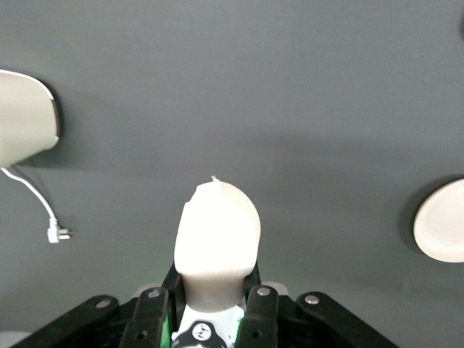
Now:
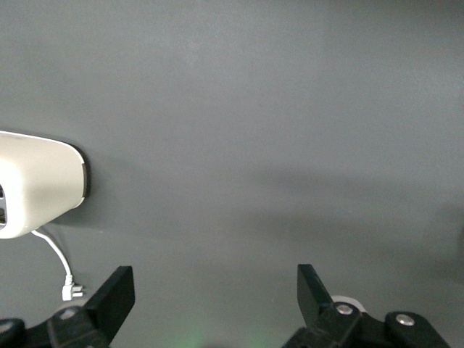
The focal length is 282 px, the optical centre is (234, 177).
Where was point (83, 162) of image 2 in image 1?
[52, 98]
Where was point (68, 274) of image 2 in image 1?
[52, 217]
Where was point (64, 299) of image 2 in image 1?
[50, 241]
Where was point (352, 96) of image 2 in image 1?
[340, 17]
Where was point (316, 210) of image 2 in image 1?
[300, 145]
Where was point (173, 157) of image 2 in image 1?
[150, 91]
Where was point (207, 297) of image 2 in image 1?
hidden
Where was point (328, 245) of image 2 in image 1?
[312, 180]
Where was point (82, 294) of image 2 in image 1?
[69, 237]
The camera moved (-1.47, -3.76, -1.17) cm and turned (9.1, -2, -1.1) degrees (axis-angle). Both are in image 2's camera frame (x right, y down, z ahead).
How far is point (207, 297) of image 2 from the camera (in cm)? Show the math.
In image 1: hidden, so can't triangulate
Depth by eye ≈ 61.0 cm
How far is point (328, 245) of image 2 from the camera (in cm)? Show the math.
In image 1: (312, 180)
Lens distortion: small
With the camera's turn undone = (312, 180) rotated by (-9.1, 2, 1.1) degrees = (323, 227)
Parallax in y = 227 - 245 = -18 px
Pixels from centre = 227 - 177 = 50 px
Depth = (focal length × move down - pixels from centre × move ahead) / parallax = (282 × (-3.76) - 50 × (-1.17)) / (-18) = (-1060.32 - (-58.5)) / (-18) = -1001.82 / (-18) = 55.7 cm
